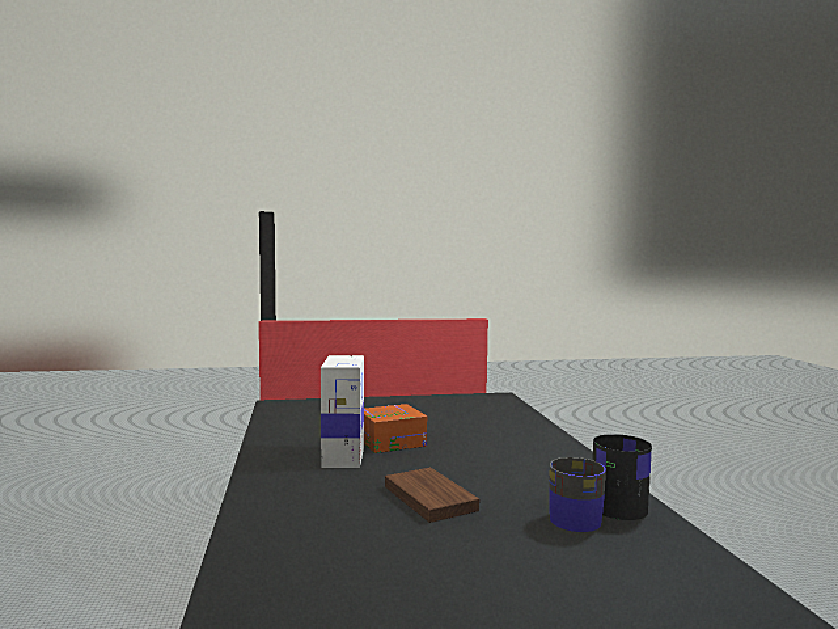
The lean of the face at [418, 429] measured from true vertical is 0°.
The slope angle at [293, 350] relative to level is 90°.
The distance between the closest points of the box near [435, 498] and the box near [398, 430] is 117 millimeters.
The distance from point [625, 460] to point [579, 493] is 70 millimeters.
